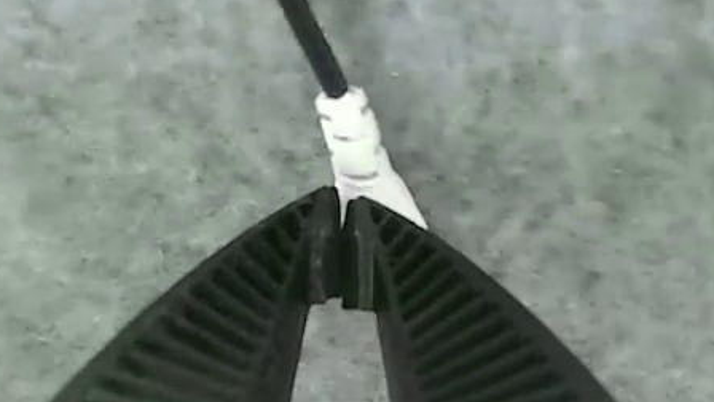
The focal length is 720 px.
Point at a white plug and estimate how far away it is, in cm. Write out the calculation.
Position in the image: (357, 147)
Endpoints: (335, 178), (386, 154)
Size in pixels = √((386 − 335)² + (178 − 154)²) = 56 px
True size ≈ 1.1 cm
Distance from the camera = focal length × true size / size in pixels = 720 × 1.1 / 56 = 14.1 cm
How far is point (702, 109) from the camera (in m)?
0.134
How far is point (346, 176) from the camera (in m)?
0.133
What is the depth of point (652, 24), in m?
0.127
